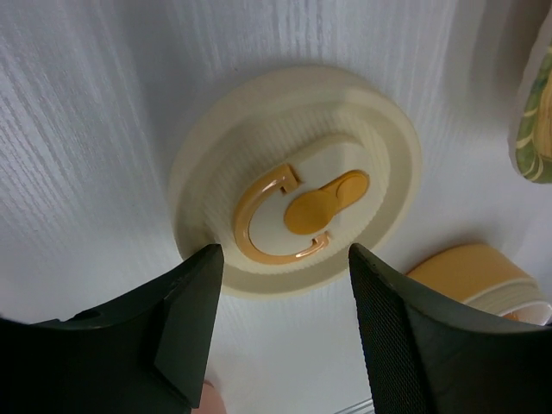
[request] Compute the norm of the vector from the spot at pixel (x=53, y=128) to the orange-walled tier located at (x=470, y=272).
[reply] Approximately 24.3 cm.
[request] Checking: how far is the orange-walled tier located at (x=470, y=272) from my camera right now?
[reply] Approximately 22.4 cm.
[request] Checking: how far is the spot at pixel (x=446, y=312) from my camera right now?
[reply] Approximately 7.4 cm.
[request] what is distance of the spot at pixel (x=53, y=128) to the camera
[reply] Approximately 11.0 cm.
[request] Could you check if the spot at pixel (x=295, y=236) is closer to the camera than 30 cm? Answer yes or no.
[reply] Yes.
